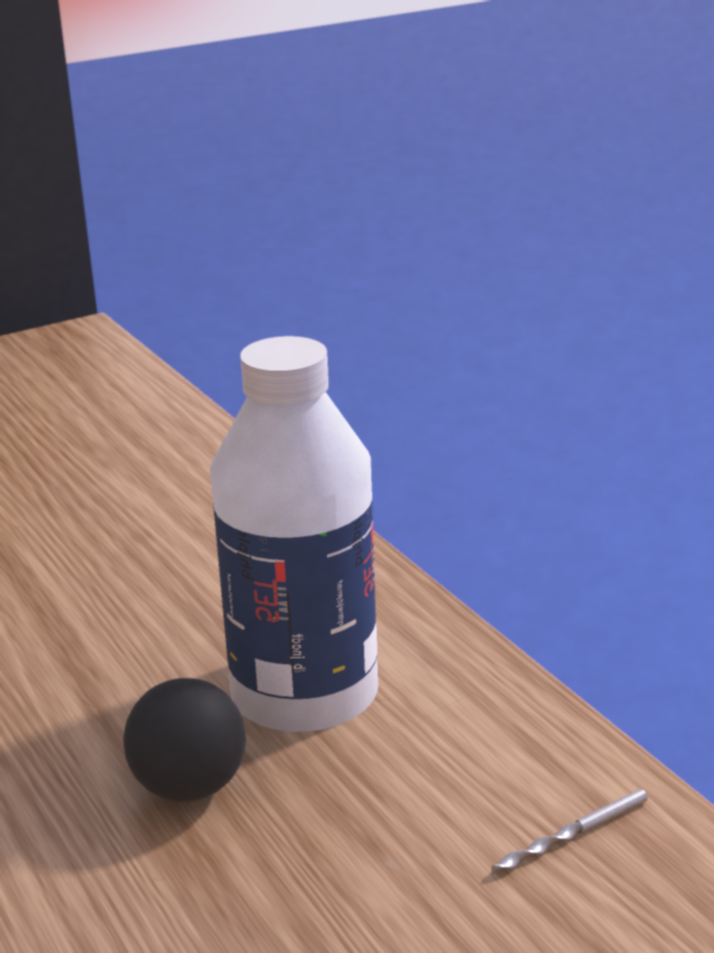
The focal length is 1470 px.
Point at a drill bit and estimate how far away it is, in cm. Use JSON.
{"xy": [574, 829], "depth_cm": 49.4}
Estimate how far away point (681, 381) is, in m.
2.540
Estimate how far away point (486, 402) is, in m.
2.490
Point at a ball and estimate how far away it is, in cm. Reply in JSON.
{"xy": [184, 739], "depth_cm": 49.4}
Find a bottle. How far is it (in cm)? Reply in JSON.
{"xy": [295, 545], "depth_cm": 51.4}
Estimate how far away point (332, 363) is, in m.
2.659
